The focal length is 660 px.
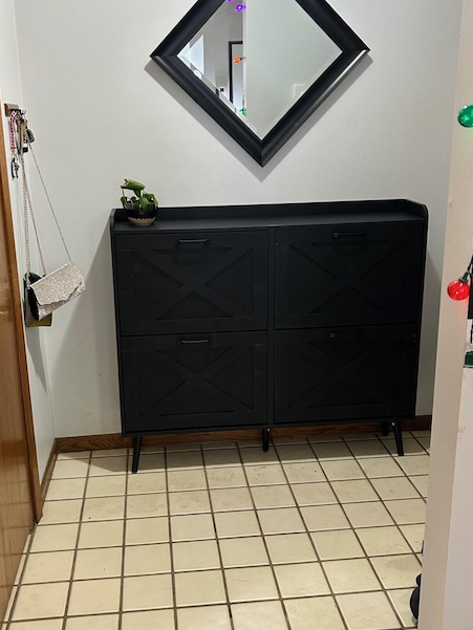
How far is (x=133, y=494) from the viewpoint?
8.54 ft

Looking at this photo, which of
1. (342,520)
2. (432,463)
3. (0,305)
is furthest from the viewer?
(342,520)

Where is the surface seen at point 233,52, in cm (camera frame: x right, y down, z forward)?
(-1, -104, 259)

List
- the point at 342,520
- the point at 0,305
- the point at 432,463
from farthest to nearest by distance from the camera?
the point at 342,520
the point at 0,305
the point at 432,463

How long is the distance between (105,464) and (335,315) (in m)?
1.17

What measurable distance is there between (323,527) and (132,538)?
676 mm

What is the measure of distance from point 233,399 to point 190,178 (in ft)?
3.05

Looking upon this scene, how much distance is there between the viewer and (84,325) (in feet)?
9.17

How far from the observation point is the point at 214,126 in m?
2.66

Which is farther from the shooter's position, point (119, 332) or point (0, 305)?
point (119, 332)

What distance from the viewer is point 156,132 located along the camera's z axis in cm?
264

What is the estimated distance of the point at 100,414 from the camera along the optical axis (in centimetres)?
292

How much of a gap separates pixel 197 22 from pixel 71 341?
1.39 meters

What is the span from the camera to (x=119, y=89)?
2.57 meters

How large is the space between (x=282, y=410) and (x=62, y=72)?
161 centimetres

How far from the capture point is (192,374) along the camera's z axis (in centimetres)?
265

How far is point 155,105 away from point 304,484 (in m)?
1.63

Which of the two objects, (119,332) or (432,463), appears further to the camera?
(119,332)

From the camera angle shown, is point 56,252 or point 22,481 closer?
point 22,481

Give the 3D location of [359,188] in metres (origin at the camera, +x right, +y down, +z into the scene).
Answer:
(0.52, -0.54, 2.82)

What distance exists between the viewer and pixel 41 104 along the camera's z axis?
99.7 inches

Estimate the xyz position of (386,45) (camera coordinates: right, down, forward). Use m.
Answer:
(0.61, -1.10, 2.68)

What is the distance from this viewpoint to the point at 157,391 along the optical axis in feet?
8.73
